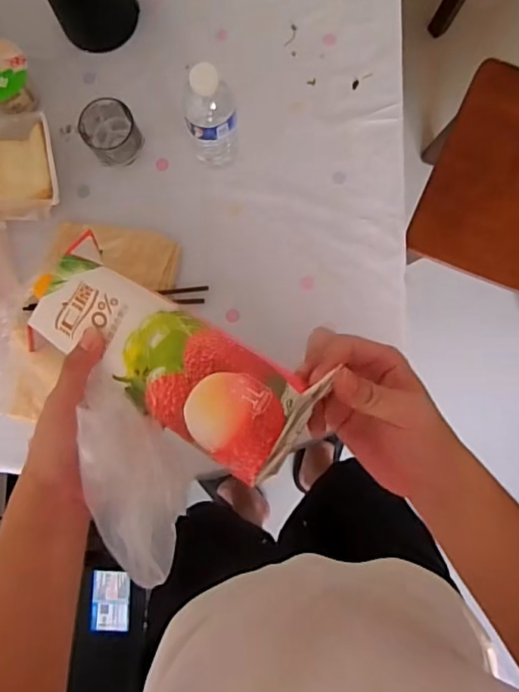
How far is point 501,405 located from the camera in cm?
164.2

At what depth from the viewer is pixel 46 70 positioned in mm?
756

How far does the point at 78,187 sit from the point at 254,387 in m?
0.530

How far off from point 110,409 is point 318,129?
1.816ft

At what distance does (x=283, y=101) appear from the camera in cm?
75.6

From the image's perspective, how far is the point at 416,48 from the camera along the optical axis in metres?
1.513

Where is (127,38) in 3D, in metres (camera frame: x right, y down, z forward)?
(-0.202, -0.470, 0.763)

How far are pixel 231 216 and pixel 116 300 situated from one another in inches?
16.67

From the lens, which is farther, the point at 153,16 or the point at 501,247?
the point at 501,247

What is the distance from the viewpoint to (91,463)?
0.386m

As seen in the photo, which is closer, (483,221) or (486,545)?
(486,545)

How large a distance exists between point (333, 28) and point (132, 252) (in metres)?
0.449

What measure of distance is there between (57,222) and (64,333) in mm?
400

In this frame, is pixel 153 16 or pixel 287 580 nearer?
pixel 287 580

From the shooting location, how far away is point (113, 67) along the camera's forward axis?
758 millimetres

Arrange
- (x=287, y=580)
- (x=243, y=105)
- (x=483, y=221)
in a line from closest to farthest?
1. (x=287, y=580)
2. (x=243, y=105)
3. (x=483, y=221)

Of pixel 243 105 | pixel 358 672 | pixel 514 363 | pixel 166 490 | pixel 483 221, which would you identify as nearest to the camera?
pixel 358 672

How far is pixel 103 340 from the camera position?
398 mm

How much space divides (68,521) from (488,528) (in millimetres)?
300

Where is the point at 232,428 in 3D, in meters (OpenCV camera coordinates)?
(-0.019, 0.051, 0.364)

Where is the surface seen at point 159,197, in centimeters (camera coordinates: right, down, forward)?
(-15.0, -22.3, 78.0)

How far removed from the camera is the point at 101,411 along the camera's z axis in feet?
1.253

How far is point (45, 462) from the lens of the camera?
15.79 inches
